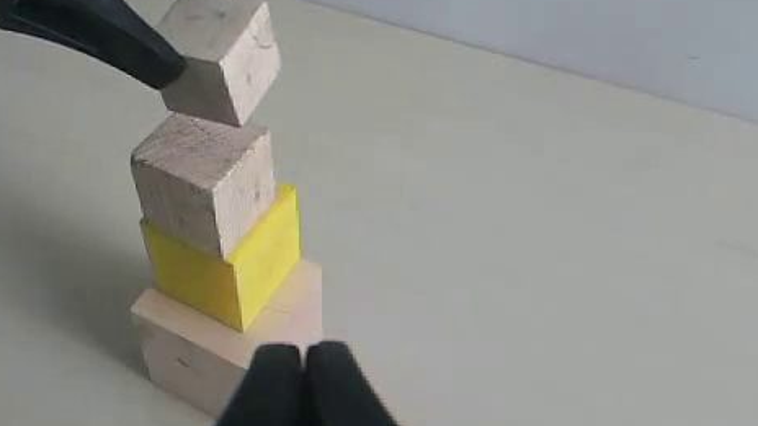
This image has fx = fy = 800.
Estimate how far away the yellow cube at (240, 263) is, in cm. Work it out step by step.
True span ≈ 8.2 cm
Endpoints: (157, 284), (300, 249)
Span in the image = √((300 − 157)² + (284 − 249)²) = 147 px
Depth = focal length × true span / span in the image = 800 × 8.2 / 147 = 44.6 cm
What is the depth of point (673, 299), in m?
0.536
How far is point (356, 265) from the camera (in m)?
0.572
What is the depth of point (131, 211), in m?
0.627
